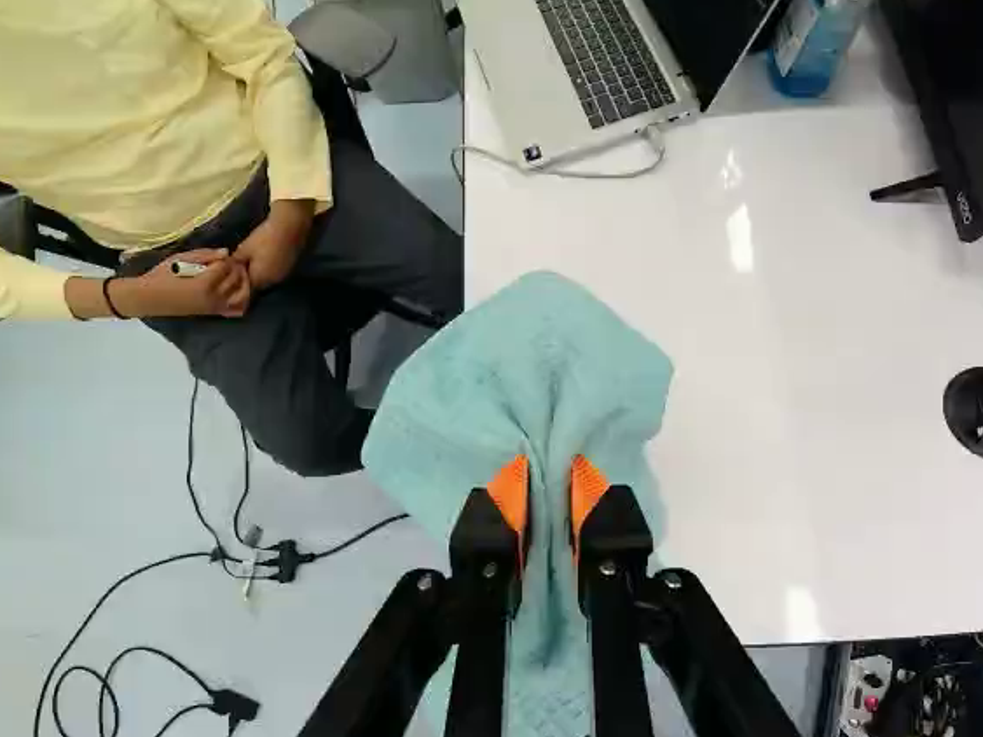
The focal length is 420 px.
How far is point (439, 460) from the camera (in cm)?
20.2
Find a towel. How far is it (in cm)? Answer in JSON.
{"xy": [540, 358], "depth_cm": 20.0}
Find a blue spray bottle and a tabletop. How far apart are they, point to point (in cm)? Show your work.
Blue spray bottle: pixel (812, 37), depth ≈ 42.1 cm
Tabletop: pixel (790, 369), depth ≈ 40.5 cm
Difference in the image plane ≈ 34.6 cm
Depth difference = 42.1 - 40.5 = 1.6 cm
Straight-line distance = sqrt(difference in the image plane^2 + depth difference^2) = sqrt(34.6^2 + 1.6^2) = 34.6 cm
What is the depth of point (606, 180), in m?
0.48
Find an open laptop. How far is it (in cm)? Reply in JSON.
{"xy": [591, 63], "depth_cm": 50.1}
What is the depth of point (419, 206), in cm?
71.1
